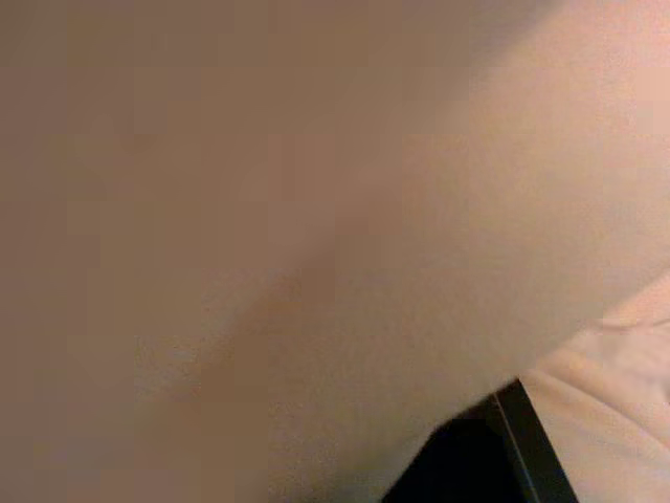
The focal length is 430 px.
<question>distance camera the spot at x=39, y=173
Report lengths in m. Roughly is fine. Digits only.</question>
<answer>0.11</answer>
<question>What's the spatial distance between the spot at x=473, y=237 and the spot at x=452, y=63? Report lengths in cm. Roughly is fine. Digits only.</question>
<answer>4</answer>
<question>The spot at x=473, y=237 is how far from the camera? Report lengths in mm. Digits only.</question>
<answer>104</answer>
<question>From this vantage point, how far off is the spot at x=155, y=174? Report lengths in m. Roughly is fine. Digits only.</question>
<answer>0.10</answer>
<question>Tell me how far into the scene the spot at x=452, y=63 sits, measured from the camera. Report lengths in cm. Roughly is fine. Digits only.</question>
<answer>11</answer>
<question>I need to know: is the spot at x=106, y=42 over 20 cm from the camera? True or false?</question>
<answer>false</answer>
